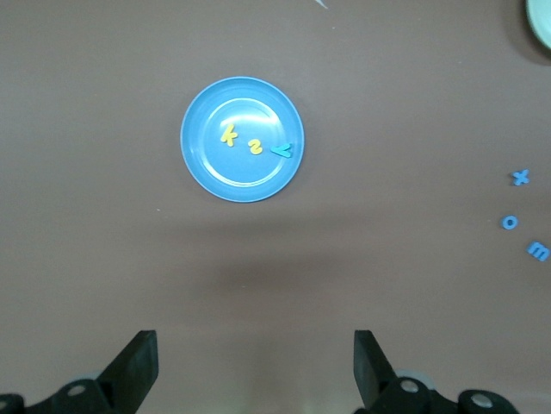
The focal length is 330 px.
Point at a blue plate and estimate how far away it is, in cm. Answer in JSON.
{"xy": [242, 137], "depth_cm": 55.3}
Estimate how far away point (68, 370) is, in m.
0.63
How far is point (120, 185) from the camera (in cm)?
56.9
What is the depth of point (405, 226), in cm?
59.2
